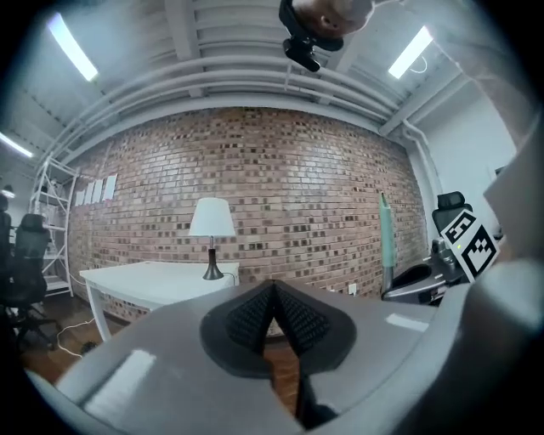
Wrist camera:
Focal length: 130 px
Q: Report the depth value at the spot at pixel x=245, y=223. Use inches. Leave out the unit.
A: 38.0
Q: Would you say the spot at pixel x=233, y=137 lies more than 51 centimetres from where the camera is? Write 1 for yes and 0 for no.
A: 1
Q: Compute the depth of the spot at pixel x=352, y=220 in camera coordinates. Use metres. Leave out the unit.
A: 1.111
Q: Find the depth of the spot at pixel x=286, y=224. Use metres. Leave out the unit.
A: 1.010
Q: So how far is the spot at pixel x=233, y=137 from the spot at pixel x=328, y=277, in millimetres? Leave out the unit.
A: 1538
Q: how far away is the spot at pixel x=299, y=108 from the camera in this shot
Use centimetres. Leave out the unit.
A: 127.6
